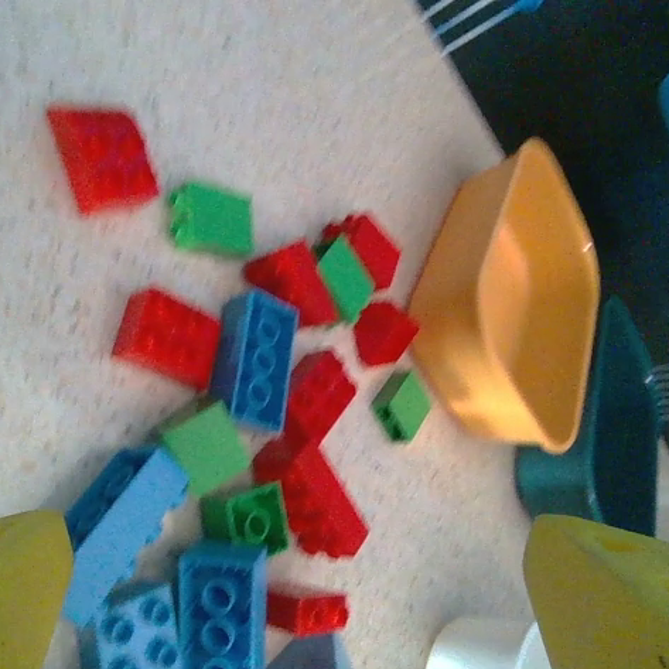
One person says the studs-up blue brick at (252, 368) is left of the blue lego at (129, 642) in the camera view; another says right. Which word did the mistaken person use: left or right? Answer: left
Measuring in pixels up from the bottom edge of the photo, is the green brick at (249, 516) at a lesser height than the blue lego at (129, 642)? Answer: no
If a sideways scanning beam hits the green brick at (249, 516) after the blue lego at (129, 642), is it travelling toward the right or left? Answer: right
